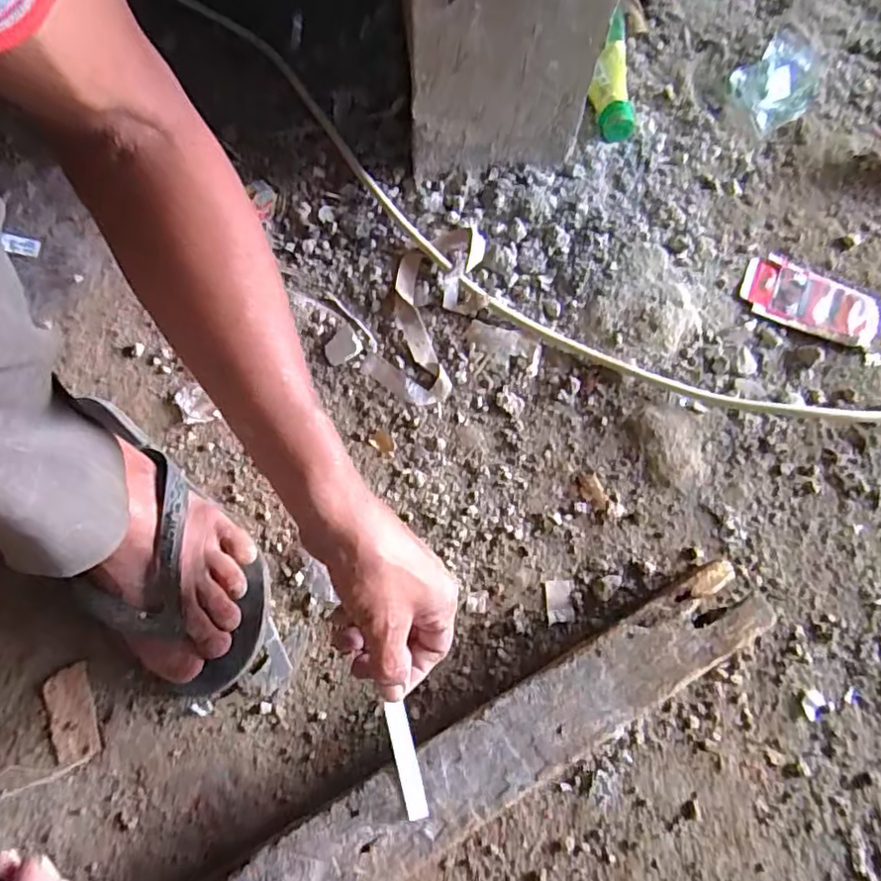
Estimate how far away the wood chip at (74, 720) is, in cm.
43.9
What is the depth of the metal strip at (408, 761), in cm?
38.7
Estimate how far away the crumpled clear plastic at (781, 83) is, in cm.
64.2
